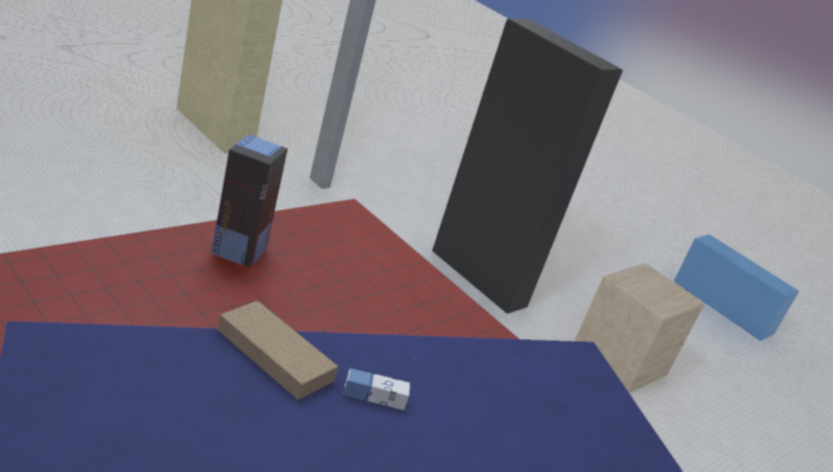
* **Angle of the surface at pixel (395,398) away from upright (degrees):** 0 degrees
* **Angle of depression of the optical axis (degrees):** 29 degrees
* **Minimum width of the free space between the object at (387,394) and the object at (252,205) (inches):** 8.8 inches
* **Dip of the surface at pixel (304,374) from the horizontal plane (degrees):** 0 degrees
